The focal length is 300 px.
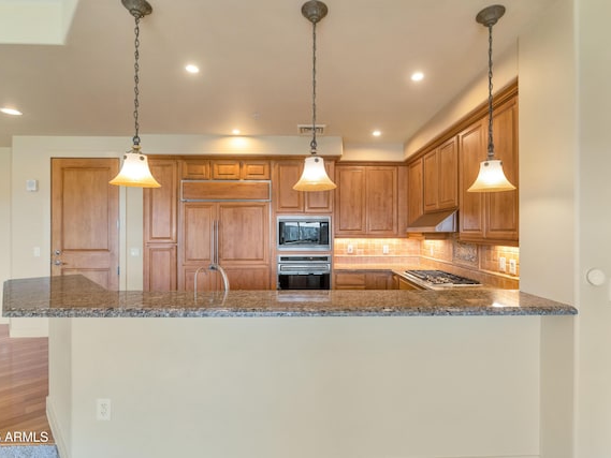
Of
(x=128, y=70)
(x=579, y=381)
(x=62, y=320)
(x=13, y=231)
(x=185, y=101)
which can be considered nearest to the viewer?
(x=579, y=381)

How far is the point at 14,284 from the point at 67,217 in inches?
89.9

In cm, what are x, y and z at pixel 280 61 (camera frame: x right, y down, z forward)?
(-17, -115, 204)

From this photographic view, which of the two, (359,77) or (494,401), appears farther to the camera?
(359,77)

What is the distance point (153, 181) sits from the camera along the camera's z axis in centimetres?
173

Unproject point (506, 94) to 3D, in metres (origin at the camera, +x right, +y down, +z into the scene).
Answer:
(1.34, -0.89, 1.93)

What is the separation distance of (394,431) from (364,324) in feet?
2.01

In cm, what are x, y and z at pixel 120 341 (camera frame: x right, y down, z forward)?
(-96, 59, 157)

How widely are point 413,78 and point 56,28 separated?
7.80 ft

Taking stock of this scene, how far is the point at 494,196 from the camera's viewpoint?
210cm

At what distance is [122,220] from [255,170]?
5.78 feet

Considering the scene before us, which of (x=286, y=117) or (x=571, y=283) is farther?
(x=286, y=117)

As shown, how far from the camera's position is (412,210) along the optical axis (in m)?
3.79

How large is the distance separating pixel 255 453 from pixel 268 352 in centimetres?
55

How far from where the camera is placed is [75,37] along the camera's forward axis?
180 cm

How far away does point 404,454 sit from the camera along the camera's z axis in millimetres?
1598

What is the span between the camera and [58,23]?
1.86m

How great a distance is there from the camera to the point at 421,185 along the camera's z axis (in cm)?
351

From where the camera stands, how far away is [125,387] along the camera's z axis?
5.20ft

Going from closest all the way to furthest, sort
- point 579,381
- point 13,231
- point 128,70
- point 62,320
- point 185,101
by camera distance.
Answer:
point 579,381 → point 62,320 → point 128,70 → point 185,101 → point 13,231

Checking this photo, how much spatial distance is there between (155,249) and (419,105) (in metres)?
3.38

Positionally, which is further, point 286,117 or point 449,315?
point 286,117

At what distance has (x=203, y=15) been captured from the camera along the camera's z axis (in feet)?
5.34
